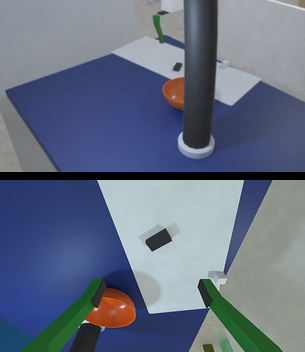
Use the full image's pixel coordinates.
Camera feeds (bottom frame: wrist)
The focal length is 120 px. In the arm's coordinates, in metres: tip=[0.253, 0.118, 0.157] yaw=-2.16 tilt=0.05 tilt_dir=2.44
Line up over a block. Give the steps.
Block: at (158, 240)
Spot straight below the gripper: (152, 239)
Gap right in the image ≈ 0.011 m
Gap up in the image ≈ -0.002 m
Image right, in the arm's axes = (cos(yaw), sin(yaw)) = (cos(-2.16), sin(-2.16)) = (-0.556, -0.831)
Image up, in the arm's axes = (-sin(yaw), cos(yaw)) = (0.831, -0.556)
Move = gap right · image right + gap up · image up = 0.011 · (-0.556, -0.831) + (-0.002) · (0.831, -0.556) = (-0.008, -0.008) m
Target = tip + move = (0.253, 0.118) + (-0.008, -0.008) = (0.245, 0.110) m
Length of the move = √((-0.008)² + (-0.008)²) = 0.011 m
Lined up already (within 0.02 m)? 0.011 < 0.02, so yes
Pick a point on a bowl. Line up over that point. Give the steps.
Bowl: at (113, 310)
Spot straight below the gripper: (152, 239)
Gap right in the image ≈ -0.114 m
Gap up in the image ≈ -0.230 m
Image right, in the arm's axes = (cos(yaw), sin(yaw)) = (cos(-2.16), sin(-2.16)) = (-0.556, -0.831)
Image up, in the arm's axes = (-sin(yaw), cos(yaw)) = (0.831, -0.556)
Move = gap right · image right + gap up · image up = -0.114 · (-0.556, -0.831) + (-0.230) · (0.831, -0.556) = (-0.128, 0.223) m
Target = tip + move = (0.253, 0.118) + (-0.128, 0.223) = (0.125, 0.341) m
Length of the move = √((-0.128)² + 0.223²) = 0.257 m
Lined up already (within 0.02 m)? 0.257 ≥ 0.02, so no
